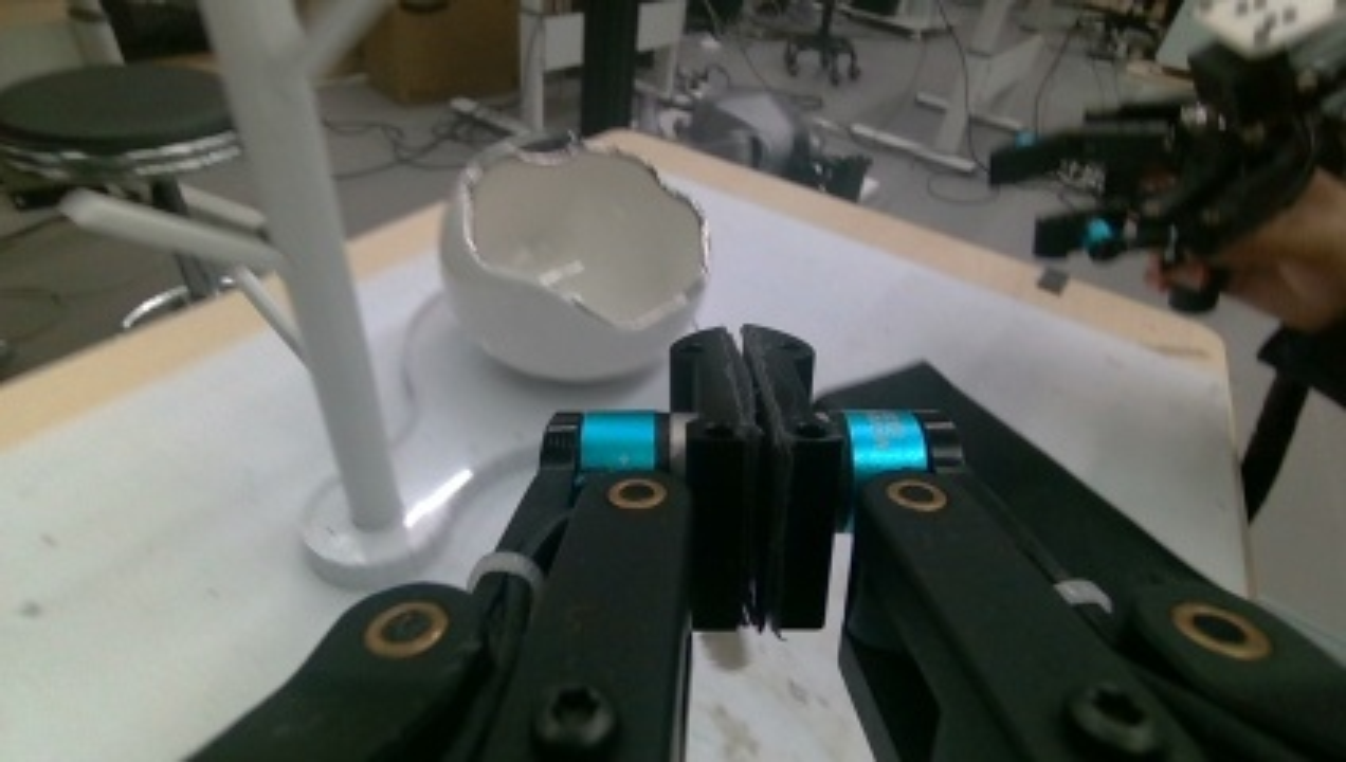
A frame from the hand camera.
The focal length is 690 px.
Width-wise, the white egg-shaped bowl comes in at 12.1 centimetres.
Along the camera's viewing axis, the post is 20.6 centimetres out.
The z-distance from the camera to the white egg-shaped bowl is 40.2 centimetres.
